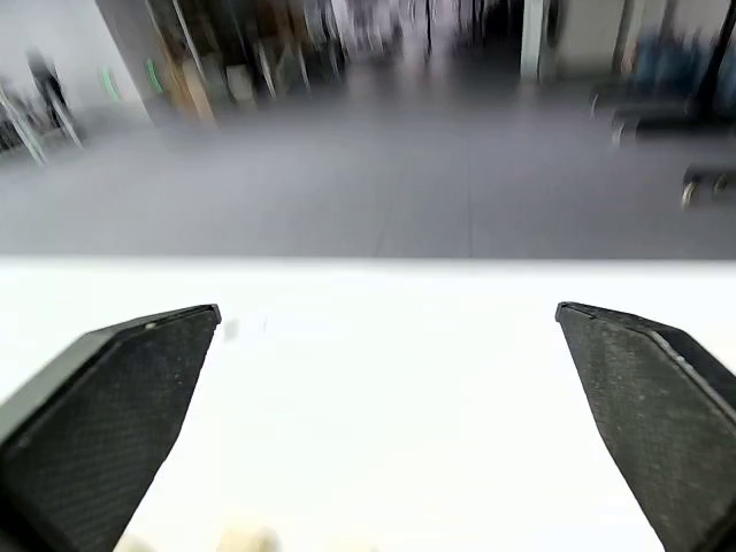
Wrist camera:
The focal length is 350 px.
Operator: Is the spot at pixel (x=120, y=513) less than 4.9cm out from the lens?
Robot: no
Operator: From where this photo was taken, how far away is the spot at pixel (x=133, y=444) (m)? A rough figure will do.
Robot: 0.07m
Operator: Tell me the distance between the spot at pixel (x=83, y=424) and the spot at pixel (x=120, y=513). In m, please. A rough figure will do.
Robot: 0.02m
